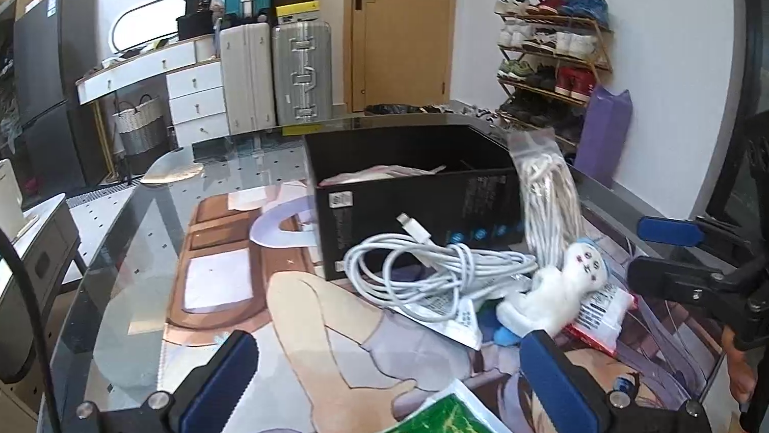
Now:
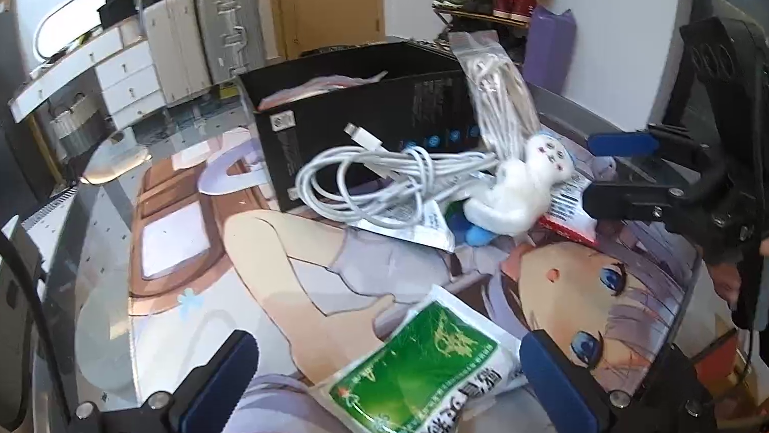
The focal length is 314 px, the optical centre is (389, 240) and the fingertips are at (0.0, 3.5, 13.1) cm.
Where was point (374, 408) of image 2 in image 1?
out of view
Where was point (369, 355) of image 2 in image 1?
[382, 432]
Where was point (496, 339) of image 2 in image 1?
out of view
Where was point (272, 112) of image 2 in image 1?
[332, 190]
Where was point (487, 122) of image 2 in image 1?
[532, 224]
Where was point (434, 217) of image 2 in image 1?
[467, 314]
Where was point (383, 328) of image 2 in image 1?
[401, 409]
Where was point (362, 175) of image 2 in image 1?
[407, 260]
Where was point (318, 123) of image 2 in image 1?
[373, 206]
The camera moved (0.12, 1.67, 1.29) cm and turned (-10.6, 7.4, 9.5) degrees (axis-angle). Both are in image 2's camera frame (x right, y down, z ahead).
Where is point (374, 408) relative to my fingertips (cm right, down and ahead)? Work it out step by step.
Match in image 1: out of view, so can't triangulate
Depth by eye ≈ 11.2 cm
Right of the camera ≈ -0.6 cm
Down from the camera ≈ 6.7 cm
From the fingertips = (right, down, depth) - fingertips = (-0.6, 6.7, 11.2) - (0.0, 3.5, 13.1) = (-0.6, 3.2, -1.9) cm
Between the fingers? no
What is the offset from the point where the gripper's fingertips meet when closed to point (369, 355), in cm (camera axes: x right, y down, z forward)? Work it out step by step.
Match in image 1: (382, 432)
Lens distortion: too large to triangulate
Depth by eye ≈ 13.5 cm
Right of the camera ≈ -0.9 cm
Down from the camera ≈ 5.2 cm
From the fingertips = (right, down, depth) - fingertips = (-0.9, 5.2, 13.5) - (0.0, 3.5, 13.1) = (-0.9, 1.7, 0.4) cm
Between the fingers? maybe
